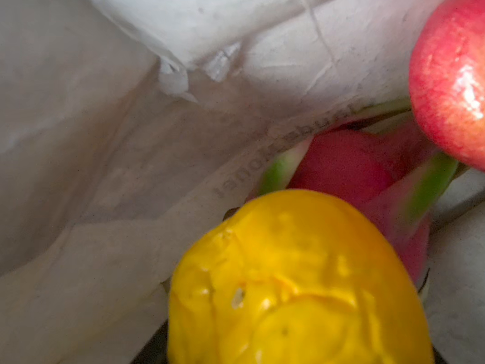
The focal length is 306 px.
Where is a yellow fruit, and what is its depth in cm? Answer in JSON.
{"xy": [297, 316], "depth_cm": 5.9}
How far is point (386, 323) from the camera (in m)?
0.061
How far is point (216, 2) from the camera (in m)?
0.066
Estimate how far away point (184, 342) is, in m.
0.066
